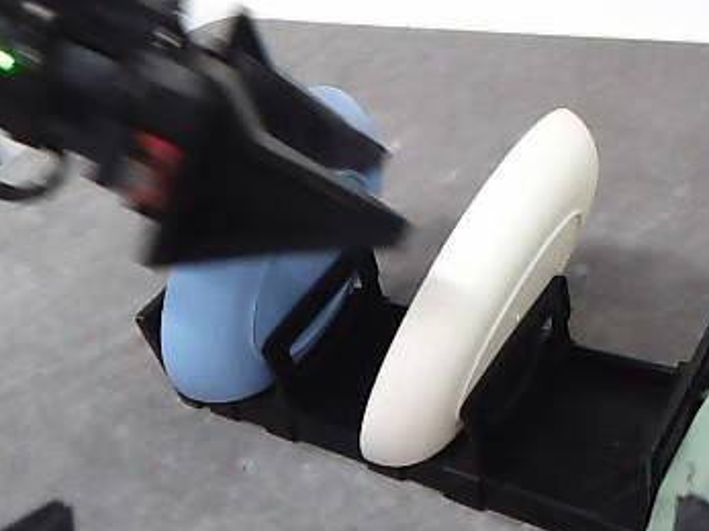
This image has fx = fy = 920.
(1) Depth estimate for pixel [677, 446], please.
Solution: It's 446 mm away.
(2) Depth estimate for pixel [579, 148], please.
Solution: It's 377 mm away.
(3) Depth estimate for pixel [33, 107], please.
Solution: It's 317 mm away.
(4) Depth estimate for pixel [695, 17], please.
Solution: It's 770 mm away.
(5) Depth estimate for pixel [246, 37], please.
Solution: It's 431 mm away.
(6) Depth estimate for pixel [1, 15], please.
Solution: It's 311 mm away.
